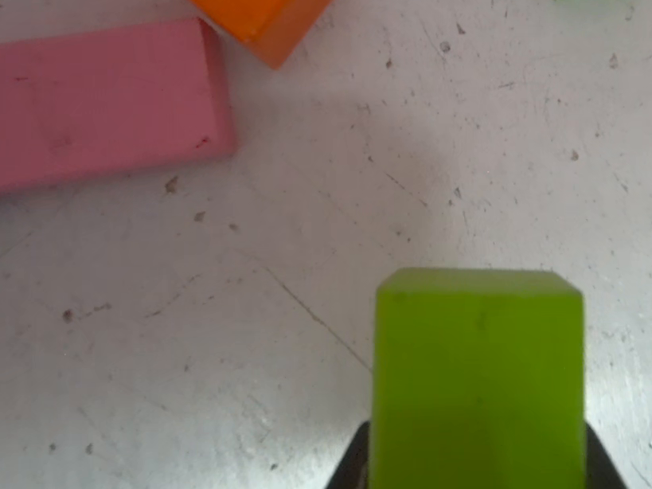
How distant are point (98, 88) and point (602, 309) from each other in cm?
13.2

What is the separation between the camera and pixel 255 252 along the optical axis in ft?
0.470

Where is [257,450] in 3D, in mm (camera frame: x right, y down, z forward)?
(-14, 46, 150)

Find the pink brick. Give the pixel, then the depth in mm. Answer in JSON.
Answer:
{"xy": [63, 107], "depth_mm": 127}

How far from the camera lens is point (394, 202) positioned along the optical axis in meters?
0.138

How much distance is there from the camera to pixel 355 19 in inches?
5.24

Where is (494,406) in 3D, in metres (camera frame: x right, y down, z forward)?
(0.025, 0.022, 0.078)

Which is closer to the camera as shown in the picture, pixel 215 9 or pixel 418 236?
pixel 215 9

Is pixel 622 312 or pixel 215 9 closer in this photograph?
pixel 215 9

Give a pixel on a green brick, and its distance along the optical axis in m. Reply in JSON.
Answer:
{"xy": [477, 342], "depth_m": 0.078}

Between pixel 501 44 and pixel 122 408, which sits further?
pixel 122 408

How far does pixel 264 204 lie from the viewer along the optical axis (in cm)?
14.2

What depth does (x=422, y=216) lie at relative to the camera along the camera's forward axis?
0.138 metres

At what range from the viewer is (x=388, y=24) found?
132mm

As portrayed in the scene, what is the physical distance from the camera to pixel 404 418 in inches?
3.16

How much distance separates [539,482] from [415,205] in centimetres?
7.4

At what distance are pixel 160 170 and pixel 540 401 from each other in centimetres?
10.3

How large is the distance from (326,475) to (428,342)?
0.082 m

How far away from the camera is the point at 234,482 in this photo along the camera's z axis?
152mm
